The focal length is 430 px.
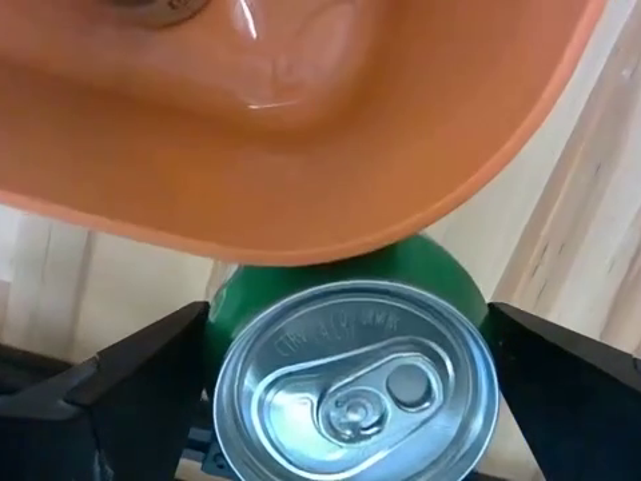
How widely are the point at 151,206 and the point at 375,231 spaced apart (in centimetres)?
4.4

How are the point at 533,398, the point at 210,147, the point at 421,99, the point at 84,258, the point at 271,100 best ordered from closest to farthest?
the point at 533,398 → the point at 421,99 → the point at 210,147 → the point at 271,100 → the point at 84,258

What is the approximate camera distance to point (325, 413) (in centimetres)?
8.8

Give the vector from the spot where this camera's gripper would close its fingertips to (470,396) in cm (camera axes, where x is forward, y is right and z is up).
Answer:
(-2.0, 2.3, -1.2)

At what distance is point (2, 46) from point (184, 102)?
73mm

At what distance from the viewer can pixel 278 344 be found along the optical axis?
0.280ft

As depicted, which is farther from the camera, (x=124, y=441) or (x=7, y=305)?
(x=7, y=305)

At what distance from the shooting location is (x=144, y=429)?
71mm

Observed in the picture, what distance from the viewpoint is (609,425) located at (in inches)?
2.71

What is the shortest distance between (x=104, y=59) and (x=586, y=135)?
20.3 centimetres

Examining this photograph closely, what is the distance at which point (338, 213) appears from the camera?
3.47 inches

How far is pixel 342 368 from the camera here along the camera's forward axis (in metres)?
0.087

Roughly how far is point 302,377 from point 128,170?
0.064 m

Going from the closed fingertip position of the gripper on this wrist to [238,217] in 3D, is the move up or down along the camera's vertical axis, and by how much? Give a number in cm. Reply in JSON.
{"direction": "up", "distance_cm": 2.5}

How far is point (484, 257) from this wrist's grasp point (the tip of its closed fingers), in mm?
116

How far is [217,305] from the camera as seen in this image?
0.097 m

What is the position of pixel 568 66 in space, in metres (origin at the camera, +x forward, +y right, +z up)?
(0.067, 0.038, 0.027)

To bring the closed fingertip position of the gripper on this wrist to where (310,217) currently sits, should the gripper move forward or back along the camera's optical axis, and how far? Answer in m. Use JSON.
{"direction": "back", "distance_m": 0.020}

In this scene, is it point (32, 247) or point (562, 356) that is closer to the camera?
point (562, 356)

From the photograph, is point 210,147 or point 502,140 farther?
point 210,147

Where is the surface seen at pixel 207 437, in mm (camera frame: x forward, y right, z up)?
(201, -53, -93)

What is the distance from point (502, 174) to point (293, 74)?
0.328 ft

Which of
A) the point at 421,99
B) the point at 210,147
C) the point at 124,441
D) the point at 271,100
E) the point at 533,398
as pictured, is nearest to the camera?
the point at 124,441

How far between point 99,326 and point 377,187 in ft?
0.564

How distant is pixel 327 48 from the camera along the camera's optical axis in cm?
16.9

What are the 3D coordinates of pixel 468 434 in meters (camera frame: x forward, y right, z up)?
(0.090, 0.031, -0.041)

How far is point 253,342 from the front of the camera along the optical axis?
3.34 inches
